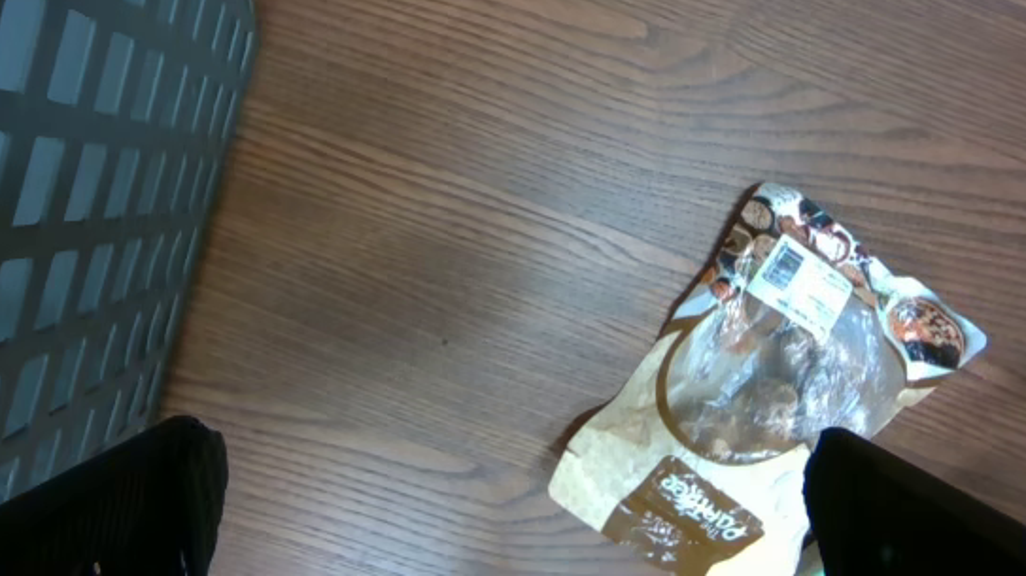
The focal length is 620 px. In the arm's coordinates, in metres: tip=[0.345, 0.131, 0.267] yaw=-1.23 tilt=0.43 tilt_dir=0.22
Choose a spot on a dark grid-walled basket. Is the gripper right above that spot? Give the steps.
Dark grid-walled basket: pixel (82, 27)
Going straight down, the gripper lands at: (482, 279)
Error right in the image ≈ -0.122 m
Error up in the image ≈ 0.092 m
Image right, in the arm's axes = (cos(yaw), sin(yaw)) = (cos(-1.23), sin(-1.23)) = (0.334, -0.942)
Image up, in the arm's axes = (-sin(yaw), cos(yaw)) = (0.942, 0.334)
Move = error right × image right + error up × image up = -0.122 × (0.334, -0.942) + 0.092 × (0.942, 0.334) = (0.046, 0.146) m
Goal = tip + move = (0.345, 0.131) + (0.046, 0.146) = (0.391, 0.277) m
Length of the move = √(0.046² + 0.146²) = 0.153 m
Lined up (within 0.02 m)? 0.153 ≥ 0.02, so no
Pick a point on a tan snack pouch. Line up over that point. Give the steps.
Tan snack pouch: pixel (813, 340)
Going straight down, the gripper lands at: (482, 279)
Error right in the image ≈ 0.186 m
Error up in the image ≈ -0.029 m
Image right, in the arm's axes = (cos(yaw), sin(yaw)) = (cos(-1.23), sin(-1.23)) = (0.334, -0.942)
Image up, in the arm's axes = (-sin(yaw), cos(yaw)) = (0.942, 0.334)
Move = error right × image right + error up × image up = 0.186 × (0.334, -0.942) + (-0.029) × (0.942, 0.334) = (0.035, -0.185) m
Goal = tip + move = (0.345, 0.131) + (0.035, -0.185) = (0.380, -0.054) m
Length of the move = √(0.035² + (-0.185)²) = 0.188 m
Lined up before moving (within 0.02 m)? 0.188 ≥ 0.02, so no
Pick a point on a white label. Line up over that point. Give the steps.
White label: pixel (800, 286)
Going straight down, the gripper lands at: (482, 279)
Error right in the image ≈ 0.180 m
Error up in the image ≈ 0.002 m
Image right, in the arm's axes = (cos(yaw), sin(yaw)) = (cos(-1.23), sin(-1.23)) = (0.334, -0.942)
Image up, in the arm's axes = (-sin(yaw), cos(yaw)) = (0.942, 0.334)
Move = error right × image right + error up × image up = 0.180 × (0.334, -0.942) + 0.002 × (0.942, 0.334) = (0.062, -0.169) m
Goal = tip + move = (0.345, 0.131) + (0.062, -0.169) = (0.407, -0.038) m
Length of the move = √(0.062² + (-0.169)²) = 0.180 m
Lined up before moving (within 0.02 m)? 0.180 ≥ 0.02, so no
